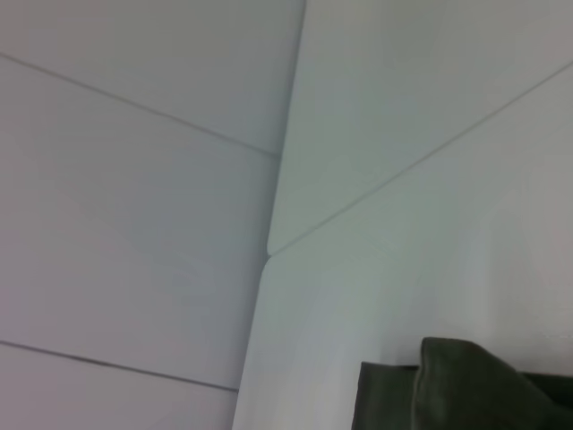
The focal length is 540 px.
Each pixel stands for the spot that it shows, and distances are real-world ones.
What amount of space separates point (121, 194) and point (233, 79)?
29.2cm

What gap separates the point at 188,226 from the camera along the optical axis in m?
0.836

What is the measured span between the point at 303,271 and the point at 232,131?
34.4cm

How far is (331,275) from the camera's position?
59.9 centimetres

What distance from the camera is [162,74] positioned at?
0.893 meters

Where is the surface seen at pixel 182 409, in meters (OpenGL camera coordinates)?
(-0.151, -0.265, -0.753)

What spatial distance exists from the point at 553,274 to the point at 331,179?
382 mm

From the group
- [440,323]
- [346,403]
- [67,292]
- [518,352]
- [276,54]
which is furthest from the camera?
[276,54]

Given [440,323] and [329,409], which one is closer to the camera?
[440,323]

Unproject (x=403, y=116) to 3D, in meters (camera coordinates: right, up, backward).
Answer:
(0.114, 0.104, -0.557)

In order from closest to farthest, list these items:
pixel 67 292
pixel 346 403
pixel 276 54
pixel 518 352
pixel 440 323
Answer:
pixel 518 352
pixel 440 323
pixel 346 403
pixel 67 292
pixel 276 54

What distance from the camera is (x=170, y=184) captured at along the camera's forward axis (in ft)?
2.773

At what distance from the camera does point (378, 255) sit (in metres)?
0.518

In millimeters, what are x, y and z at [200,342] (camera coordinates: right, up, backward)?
(-133, -182, -789)

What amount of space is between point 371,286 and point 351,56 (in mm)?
367

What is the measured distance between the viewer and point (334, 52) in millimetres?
815

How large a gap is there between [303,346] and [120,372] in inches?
10.99

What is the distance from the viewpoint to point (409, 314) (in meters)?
0.443

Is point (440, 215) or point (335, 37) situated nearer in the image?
point (440, 215)

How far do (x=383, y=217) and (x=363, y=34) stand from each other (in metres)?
0.316

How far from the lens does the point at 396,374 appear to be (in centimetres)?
37.5

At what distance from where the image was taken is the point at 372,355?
47.6cm

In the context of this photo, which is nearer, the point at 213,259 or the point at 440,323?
the point at 440,323
